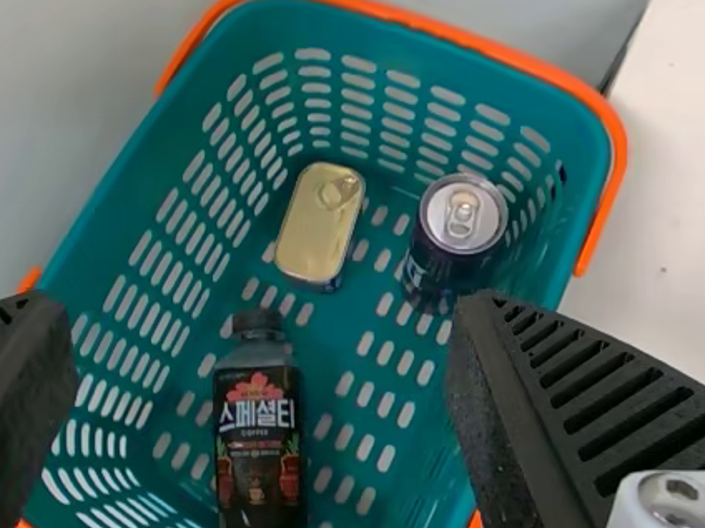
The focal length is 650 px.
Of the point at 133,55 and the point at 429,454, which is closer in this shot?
the point at 429,454

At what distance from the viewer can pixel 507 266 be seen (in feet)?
1.482

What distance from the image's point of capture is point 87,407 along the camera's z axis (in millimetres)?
426

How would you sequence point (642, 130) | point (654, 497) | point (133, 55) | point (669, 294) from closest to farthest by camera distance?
point (654, 497), point (669, 294), point (642, 130), point (133, 55)

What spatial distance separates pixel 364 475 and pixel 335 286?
0.150 m

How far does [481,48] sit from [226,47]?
0.164 m

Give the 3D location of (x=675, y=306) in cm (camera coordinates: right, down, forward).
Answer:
(19.5, 2.6, 40.5)

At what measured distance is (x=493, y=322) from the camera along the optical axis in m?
0.111

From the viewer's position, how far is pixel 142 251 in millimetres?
421

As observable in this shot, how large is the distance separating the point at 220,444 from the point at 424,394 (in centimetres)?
16.8

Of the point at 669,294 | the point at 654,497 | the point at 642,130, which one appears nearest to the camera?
the point at 654,497

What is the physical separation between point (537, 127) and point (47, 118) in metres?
0.353

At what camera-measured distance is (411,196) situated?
1.895 ft

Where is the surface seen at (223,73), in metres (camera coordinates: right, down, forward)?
(-0.087, -0.128, 0.428)

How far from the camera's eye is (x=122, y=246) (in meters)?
0.398

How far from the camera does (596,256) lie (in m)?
0.417

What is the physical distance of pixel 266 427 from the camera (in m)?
0.451

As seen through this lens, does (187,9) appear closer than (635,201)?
No

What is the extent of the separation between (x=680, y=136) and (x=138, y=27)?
40.0 centimetres

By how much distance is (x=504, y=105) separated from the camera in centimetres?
44.0

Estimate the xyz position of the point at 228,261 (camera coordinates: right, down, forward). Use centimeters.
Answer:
(-10.3, -0.2, 53.1)

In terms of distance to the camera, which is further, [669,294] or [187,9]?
[187,9]

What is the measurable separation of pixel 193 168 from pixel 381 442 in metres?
0.255
